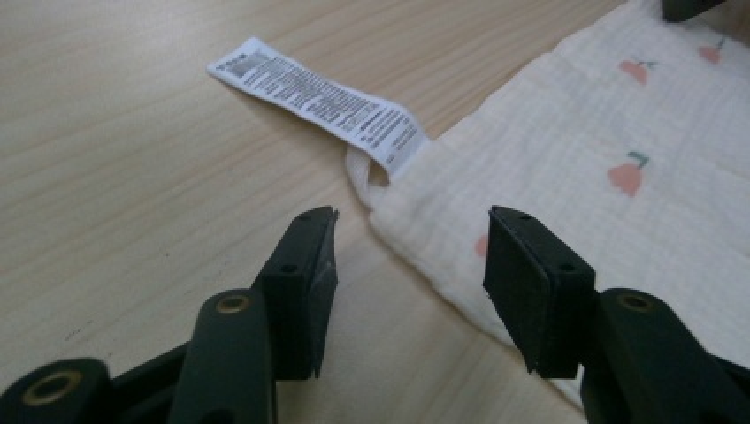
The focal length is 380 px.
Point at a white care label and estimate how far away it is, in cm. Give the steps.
Pixel: (368, 121)
Opposite edges: (236, 50), (415, 153)
Apparent size = sqrt((415 - 236)^2 + (153 - 50)^2) = 207 px
True size: about 8.8 cm
Distance from the camera = focal length * true size / apparent size = 380 * 8.8 / 207 = 16.2 cm
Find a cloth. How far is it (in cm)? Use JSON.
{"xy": [602, 145], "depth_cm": 17.6}
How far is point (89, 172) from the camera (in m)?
0.12
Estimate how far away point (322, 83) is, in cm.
16.1
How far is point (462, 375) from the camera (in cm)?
11.4
